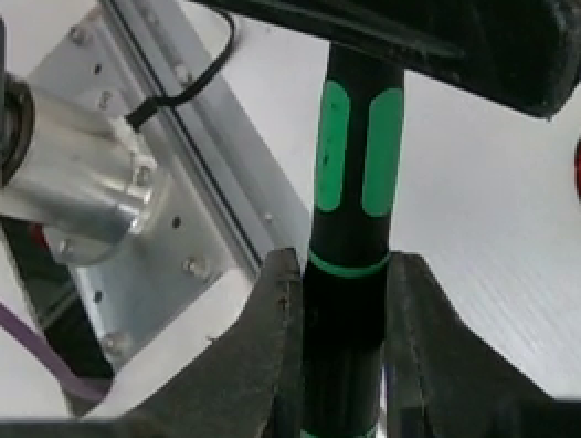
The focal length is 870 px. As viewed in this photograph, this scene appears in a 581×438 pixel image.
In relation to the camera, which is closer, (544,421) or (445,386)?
(544,421)

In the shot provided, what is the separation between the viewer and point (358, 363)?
14.4 centimetres

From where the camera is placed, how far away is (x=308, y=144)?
0.421m

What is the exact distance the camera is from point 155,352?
43.3cm

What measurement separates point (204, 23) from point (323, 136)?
0.364 m

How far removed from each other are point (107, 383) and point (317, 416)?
0.320m

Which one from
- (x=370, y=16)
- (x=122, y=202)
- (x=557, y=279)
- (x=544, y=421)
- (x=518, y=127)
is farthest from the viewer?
(x=122, y=202)

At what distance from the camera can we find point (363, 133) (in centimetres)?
12.7

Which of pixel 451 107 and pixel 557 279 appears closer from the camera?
pixel 557 279

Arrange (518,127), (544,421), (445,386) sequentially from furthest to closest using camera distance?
1. (518,127)
2. (445,386)
3. (544,421)

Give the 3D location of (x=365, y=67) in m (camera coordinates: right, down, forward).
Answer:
(0.011, -0.022, 0.123)

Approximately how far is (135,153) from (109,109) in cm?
4.1

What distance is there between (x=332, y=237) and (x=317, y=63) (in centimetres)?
30.4

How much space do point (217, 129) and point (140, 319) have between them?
0.103 m

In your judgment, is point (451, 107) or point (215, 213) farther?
point (215, 213)

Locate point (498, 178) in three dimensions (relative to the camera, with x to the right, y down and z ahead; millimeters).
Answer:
(88, -17, 362)

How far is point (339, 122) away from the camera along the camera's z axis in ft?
0.418

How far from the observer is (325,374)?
14.4 centimetres

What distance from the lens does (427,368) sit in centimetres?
9.2

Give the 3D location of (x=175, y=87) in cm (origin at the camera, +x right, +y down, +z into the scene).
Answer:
(-6.3, -7.3, 47.9)

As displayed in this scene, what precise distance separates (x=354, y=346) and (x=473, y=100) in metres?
0.254

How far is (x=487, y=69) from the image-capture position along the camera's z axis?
100 mm

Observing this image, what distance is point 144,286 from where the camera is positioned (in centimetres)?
44.4
